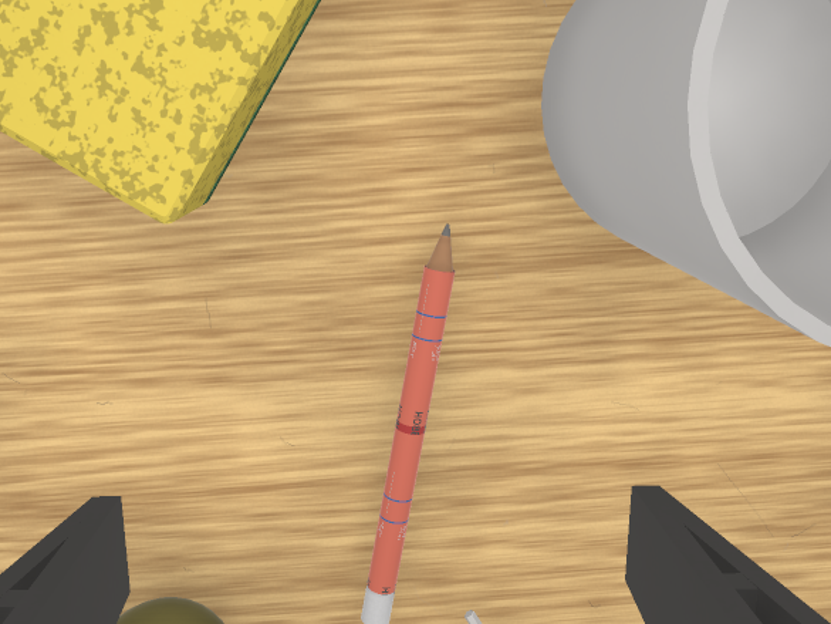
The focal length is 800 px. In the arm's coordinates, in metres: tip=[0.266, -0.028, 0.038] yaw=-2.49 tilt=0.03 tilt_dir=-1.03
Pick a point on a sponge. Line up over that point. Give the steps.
Sponge: at (135, 54)
Going straight down, the gripper lands at: (375, 331)
Gap right in the picture ≈ -0.051 m
Gap up in the picture ≈ 0.074 m
Picture right, in the arm's axes = (cos(yaw), sin(yaw)) = (cos(-2.49), sin(-2.49)) = (-0.795, -0.606)
Picture up, in the arm's axes = (-sin(yaw), cos(yaw)) = (0.606, -0.795)
Move = gap right × picture right + gap up × picture up = -0.051 × (-0.795, -0.606) + 0.074 × (0.606, -0.795) = (0.085, -0.028) m
New position = tip + move = (0.266, -0.028) + (0.085, -0.028) = (0.351, -0.056) m
Distance to move = √(0.085² + (-0.028)²) = 0.089 m
Lined up already (within 0.02 m)? 0.089 ≥ 0.02, so no
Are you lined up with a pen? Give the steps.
Pen: at (409, 431)
Going straight down, the gripper lands at: (375, 331)
Gap right in the picture ≈ 0.009 m
Gap up in the picture ≈ -0.027 m
Picture right, in the arm's axes = (cos(yaw), sin(yaw)) = (cos(-2.49), sin(-2.49)) = (-0.795, -0.606)
Picture up, in the arm's axes = (-sin(yaw), cos(yaw)) = (0.606, -0.795)
Move = gap right × picture right + gap up × picture up = 0.009 × (-0.795, -0.606) + (-0.027) × (0.606, -0.795) = (-0.024, 0.016) m
New position = tip + move = (0.266, -0.028) + (-0.024, 0.016) = (0.242, -0.012) m
Distance to move = √((-0.024)² + 0.016²) = 0.029 m
Lined up (within 0.02 m)? 0.029 ≥ 0.02, so no
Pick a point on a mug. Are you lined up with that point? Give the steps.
Mug: at (759, 111)
Going straight down, the gripper lands at: (375, 331)
Gap right in the picture ≈ 0.105 m
Gap up in the picture ≈ 0.062 m
Picture right, in the arm's axes = (cos(yaw), sin(yaw)) = (cos(-2.49), sin(-2.49)) = (-0.795, -0.606)
Picture up, in the arm's axes = (-sin(yaw), cos(yaw)) = (0.606, -0.795)
Move = gap right × picture right + gap up × picture up = 0.105 × (-0.795, -0.606) + 0.062 × (0.606, -0.795) = (-0.046, -0.113) m
New position = tip + move = (0.266, -0.028) + (-0.046, -0.113) = (0.220, -0.141) m
Distance to move = √((-0.046)² + (-0.113)²) = 0.122 m
Lined up (within 0.02 m)? 0.122 ≥ 0.02, so no
